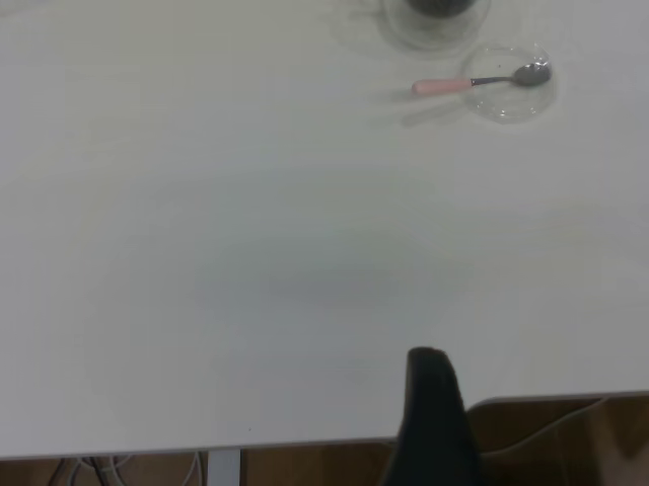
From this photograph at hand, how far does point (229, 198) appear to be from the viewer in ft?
1.730

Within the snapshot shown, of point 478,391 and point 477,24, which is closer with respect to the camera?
point 478,391

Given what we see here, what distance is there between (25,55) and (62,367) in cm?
31.7

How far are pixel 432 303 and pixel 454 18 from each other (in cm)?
27.3

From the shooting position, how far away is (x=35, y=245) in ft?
1.669

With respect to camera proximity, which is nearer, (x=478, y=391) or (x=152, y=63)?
(x=478, y=391)

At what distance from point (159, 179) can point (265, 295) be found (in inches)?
5.65

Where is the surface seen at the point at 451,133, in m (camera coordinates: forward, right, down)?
(0.553, 0.107, -0.104)

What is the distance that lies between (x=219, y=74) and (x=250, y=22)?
6.9 centimetres

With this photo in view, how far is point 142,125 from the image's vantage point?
1.839 feet

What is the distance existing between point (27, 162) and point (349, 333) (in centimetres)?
31.8

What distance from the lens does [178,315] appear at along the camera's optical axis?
482 millimetres

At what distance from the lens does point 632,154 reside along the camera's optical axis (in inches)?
21.22

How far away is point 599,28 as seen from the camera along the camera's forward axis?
0.601 metres

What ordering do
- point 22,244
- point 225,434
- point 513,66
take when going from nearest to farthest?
point 225,434, point 22,244, point 513,66

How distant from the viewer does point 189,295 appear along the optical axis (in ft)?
1.604

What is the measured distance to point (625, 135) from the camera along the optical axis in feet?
1.796

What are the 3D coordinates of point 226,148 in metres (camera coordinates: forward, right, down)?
(0.549, -0.093, -0.090)

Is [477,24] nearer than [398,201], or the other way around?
[398,201]

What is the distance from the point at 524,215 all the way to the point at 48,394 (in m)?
0.394

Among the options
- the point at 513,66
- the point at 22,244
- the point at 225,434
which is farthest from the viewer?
the point at 513,66

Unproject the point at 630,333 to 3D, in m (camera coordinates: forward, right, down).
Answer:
(0.472, 0.225, 0.063)

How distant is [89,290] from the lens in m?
0.491
